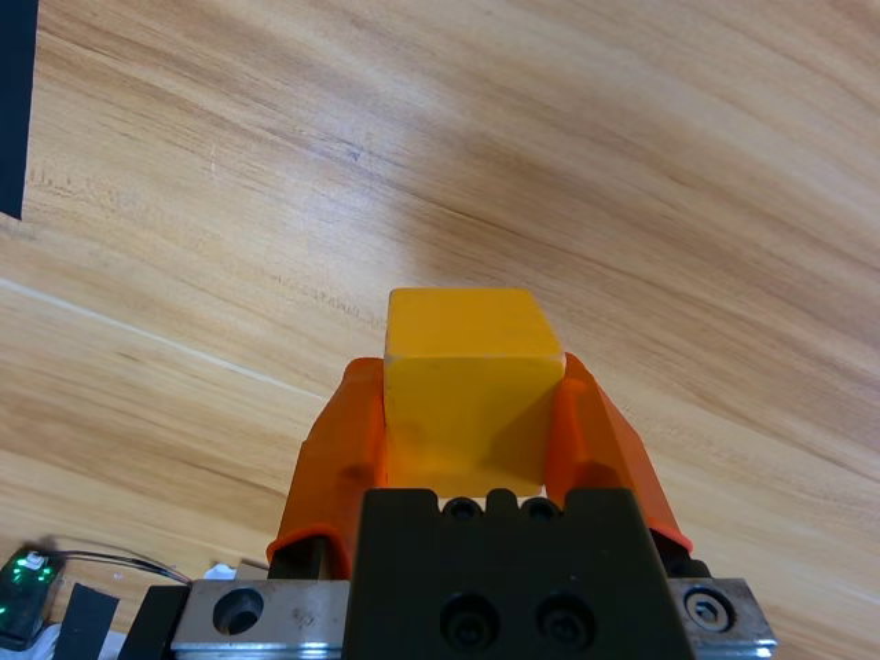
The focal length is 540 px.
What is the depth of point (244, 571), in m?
0.280
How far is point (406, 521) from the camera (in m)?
0.077
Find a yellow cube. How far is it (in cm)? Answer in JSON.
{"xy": [475, 358], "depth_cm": 11.7}
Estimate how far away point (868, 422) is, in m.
0.232
